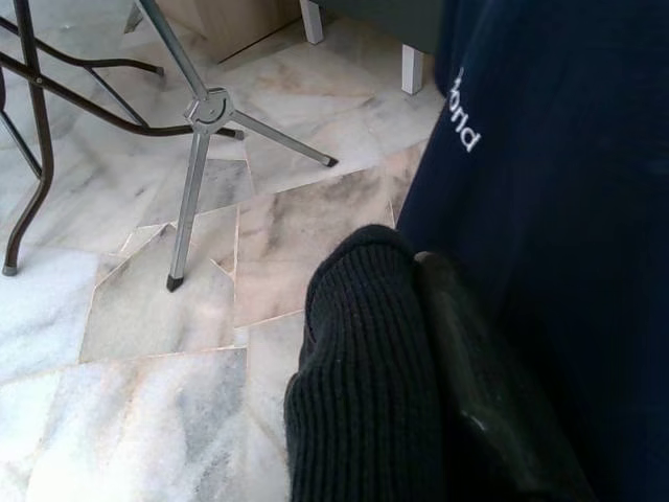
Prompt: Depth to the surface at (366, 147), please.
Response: ~1003 mm

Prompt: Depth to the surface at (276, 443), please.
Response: ~668 mm

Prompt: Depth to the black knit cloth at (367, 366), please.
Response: ~59 mm

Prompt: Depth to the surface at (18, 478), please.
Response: ~700 mm

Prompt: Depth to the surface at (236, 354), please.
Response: ~761 mm

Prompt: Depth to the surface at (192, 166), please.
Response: ~739 mm

